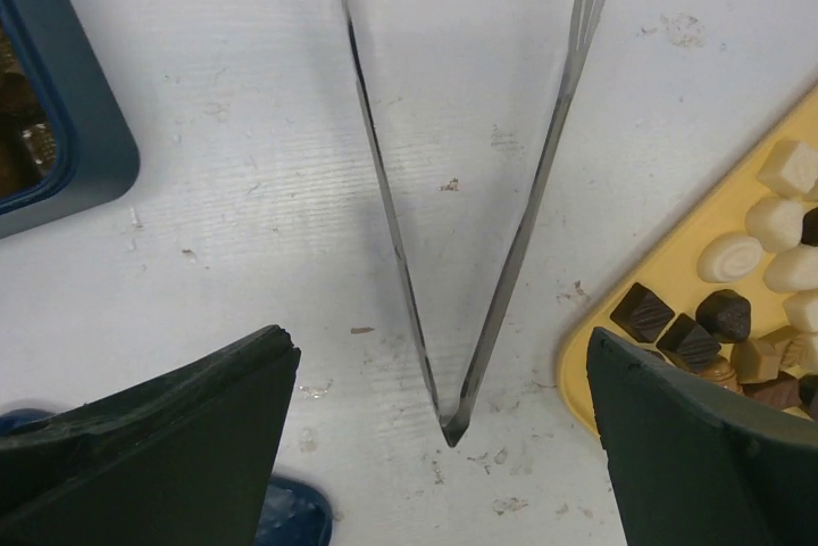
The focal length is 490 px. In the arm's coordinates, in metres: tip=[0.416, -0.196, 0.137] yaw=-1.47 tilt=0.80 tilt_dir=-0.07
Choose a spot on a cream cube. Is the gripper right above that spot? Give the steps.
Cream cube: pixel (791, 170)
Spot straight below the gripper: (407, 288)
Offset right in the picture ≈ 0.217 m
Offset up in the picture ≈ 0.068 m
Picture right, in the arm's axes = (cos(yaw), sin(yaw)) = (cos(-1.47), sin(-1.47)) = (0.101, -0.995)
Picture up, in the arm's axes = (-sin(yaw), cos(yaw)) = (0.995, 0.101)
Move = offset right * picture right + offset up * picture up = 0.217 * (0.101, -0.995) + 0.068 * (0.995, 0.101) = (0.090, -0.209) m
New position = tip + move = (0.416, -0.196) + (0.090, -0.209) = (0.506, -0.405) m
Length of the move = sqrt(0.090^2 + (-0.209)^2) = 0.228 m
Lined up (within 0.02 m)? 0.228 >= 0.02, so no
